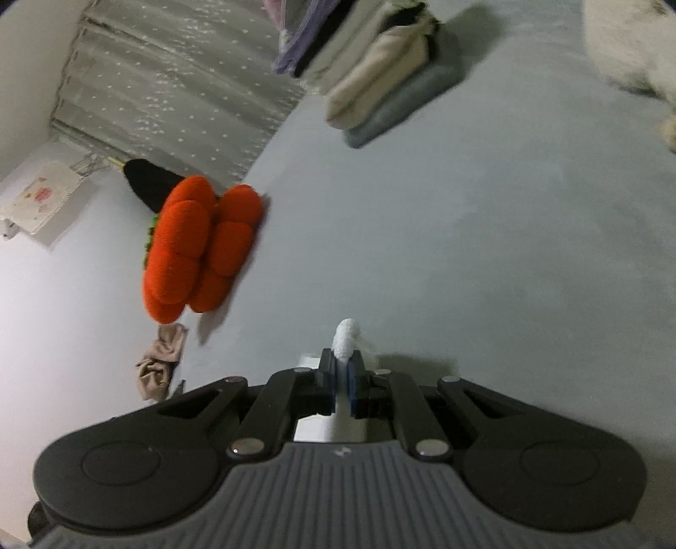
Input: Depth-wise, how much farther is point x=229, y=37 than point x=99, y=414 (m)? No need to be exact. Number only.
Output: 0.3
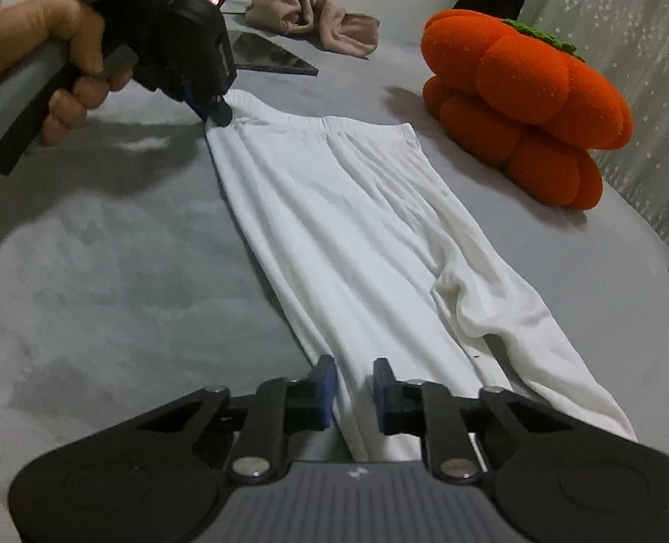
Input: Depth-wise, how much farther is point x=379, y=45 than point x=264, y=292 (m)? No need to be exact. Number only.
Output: 0.8
